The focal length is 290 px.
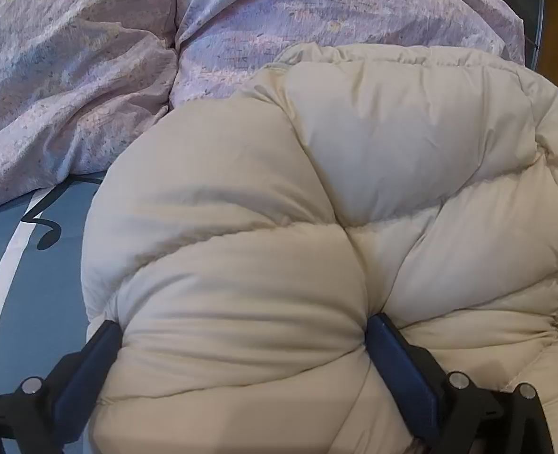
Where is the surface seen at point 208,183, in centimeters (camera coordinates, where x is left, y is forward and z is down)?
(2.0, 8.1, -1.3)

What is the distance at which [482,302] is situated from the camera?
0.289 ft

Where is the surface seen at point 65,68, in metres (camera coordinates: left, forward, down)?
(0.197, 0.192, -0.158)

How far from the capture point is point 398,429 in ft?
0.220

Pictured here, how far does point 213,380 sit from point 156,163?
6.8cm

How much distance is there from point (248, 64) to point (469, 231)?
238 mm

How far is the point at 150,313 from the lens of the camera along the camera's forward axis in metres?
0.075

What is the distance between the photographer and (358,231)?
0.102 m

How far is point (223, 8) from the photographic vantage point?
0.704ft

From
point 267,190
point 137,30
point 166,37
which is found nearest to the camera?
point 267,190

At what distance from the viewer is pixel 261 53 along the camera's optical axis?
235mm

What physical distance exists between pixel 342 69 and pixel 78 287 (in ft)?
0.631

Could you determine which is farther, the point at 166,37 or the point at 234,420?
the point at 166,37

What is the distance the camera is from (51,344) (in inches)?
4.83

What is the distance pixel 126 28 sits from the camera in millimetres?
207

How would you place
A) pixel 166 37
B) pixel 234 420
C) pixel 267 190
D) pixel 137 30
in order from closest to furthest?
1. pixel 234 420
2. pixel 267 190
3. pixel 137 30
4. pixel 166 37

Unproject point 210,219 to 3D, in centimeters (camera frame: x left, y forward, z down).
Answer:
(1.9, 8.0, -0.2)

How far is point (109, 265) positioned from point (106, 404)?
1.77 inches

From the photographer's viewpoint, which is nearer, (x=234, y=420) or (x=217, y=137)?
(x=234, y=420)

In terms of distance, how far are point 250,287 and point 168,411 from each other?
0.134 feet

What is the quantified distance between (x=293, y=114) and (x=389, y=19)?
8.88 inches

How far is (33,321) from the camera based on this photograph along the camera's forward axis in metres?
0.130

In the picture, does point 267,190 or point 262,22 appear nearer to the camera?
point 267,190
